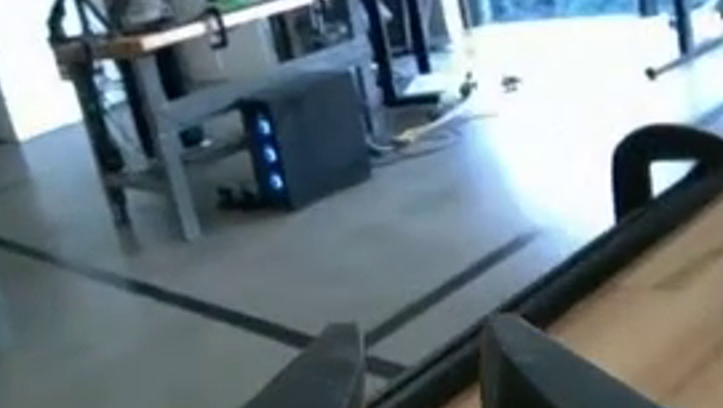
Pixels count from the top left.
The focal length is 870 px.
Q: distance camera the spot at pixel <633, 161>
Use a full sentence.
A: The z-distance from the camera to the spot at pixel <633, 161> is 2.4 ft.
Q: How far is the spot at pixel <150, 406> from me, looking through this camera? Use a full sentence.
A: The spot at pixel <150, 406> appears at a camera distance of 7.4 ft.
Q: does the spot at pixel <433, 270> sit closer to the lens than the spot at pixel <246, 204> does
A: yes
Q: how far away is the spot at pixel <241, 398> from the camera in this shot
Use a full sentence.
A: Seen from the camera, the spot at pixel <241, 398> lies at a depth of 7.2 ft.
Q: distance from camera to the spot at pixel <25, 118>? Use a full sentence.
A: The distance from the camera to the spot at pixel <25, 118> is 16.8 ft.
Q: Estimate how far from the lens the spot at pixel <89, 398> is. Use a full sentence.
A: The scene depth at the spot at pixel <89, 398> is 7.7 ft.
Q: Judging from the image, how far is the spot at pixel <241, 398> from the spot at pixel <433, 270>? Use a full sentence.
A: A string stretched from the spot at pixel <241, 398> to the spot at pixel <433, 270> would measure 2.5 ft.
